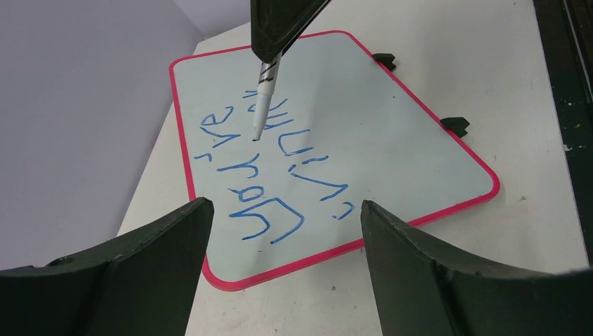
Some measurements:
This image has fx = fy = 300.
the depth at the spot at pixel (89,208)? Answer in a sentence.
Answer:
The distance from the camera to the spot at pixel (89,208) comes out to 0.585 metres.
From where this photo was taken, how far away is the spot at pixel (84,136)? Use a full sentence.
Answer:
The distance between the lens and the spot at pixel (84,136) is 0.584 metres.
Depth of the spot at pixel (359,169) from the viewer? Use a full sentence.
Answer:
The range from the camera to the spot at pixel (359,169) is 0.293 metres.
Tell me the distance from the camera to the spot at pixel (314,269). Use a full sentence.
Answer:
The spot at pixel (314,269) appears at a camera distance of 0.363 metres.
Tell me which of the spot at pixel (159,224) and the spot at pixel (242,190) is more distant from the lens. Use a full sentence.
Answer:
Of the spot at pixel (159,224) and the spot at pixel (242,190), the one sitting further away is the spot at pixel (242,190).
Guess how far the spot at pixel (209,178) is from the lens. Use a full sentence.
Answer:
From the viewpoint of this photo, the spot at pixel (209,178) is 0.288 metres away.
